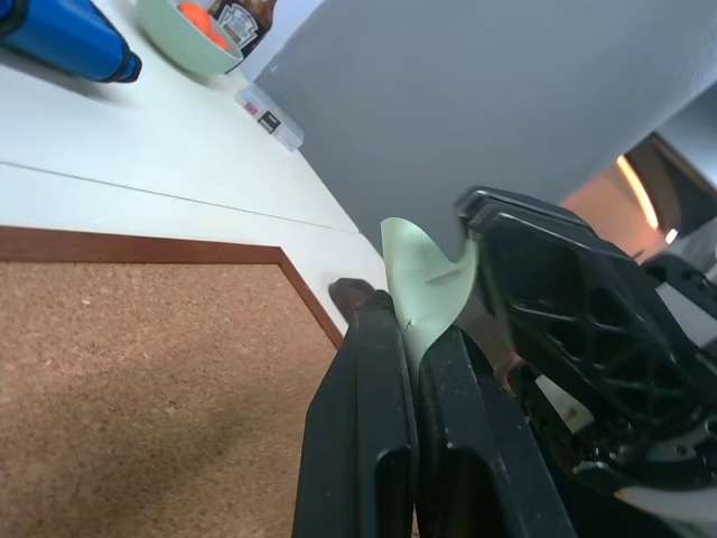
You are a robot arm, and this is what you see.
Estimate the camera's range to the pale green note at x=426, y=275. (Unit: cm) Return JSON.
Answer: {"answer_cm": 9.2}
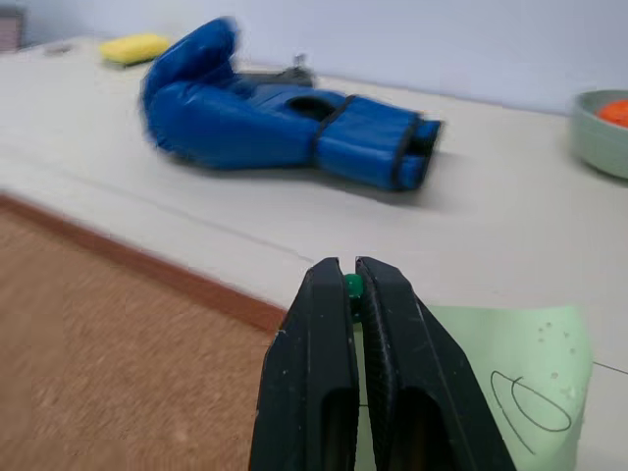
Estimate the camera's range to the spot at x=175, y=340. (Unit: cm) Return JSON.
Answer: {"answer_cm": 19.8}
